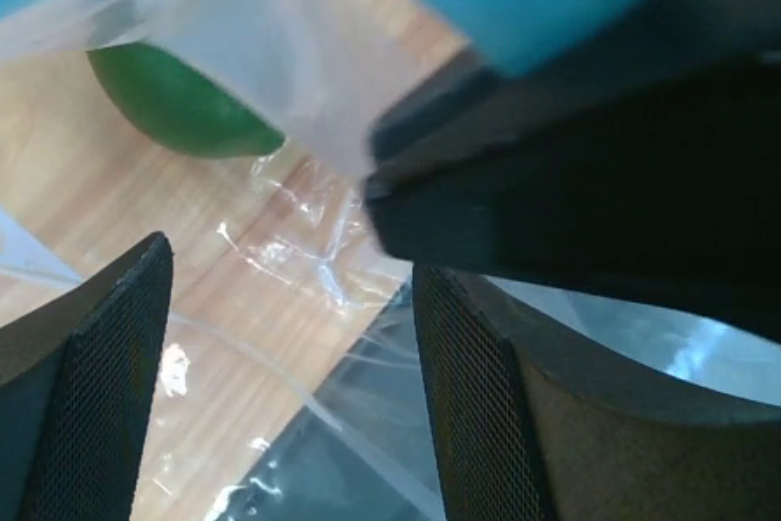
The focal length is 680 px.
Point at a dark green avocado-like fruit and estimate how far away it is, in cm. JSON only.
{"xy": [161, 93], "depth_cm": 23.0}
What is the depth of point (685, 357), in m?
0.31
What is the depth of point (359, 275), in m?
0.29
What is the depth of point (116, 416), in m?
0.10
